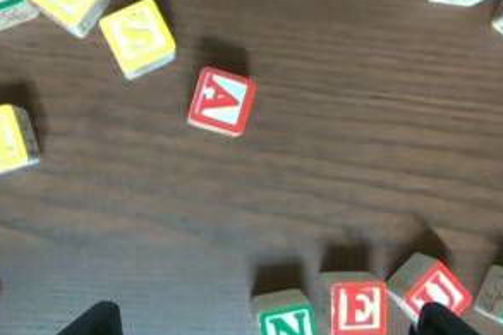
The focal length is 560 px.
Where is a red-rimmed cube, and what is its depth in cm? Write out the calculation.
Position in the image: (218, 103)
Edges: (213, 131), (231, 74)
Size in pixels = sqrt((231 - 213)**2 + (131 - 74)**2) = 60 px
True size ~ 3.1 cm
Distance = focal length * true size / size in pixels = 560 * 3.1 / 60 = 28.9 cm
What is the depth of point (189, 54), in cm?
31.8
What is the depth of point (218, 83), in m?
0.290
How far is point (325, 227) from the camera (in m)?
0.327
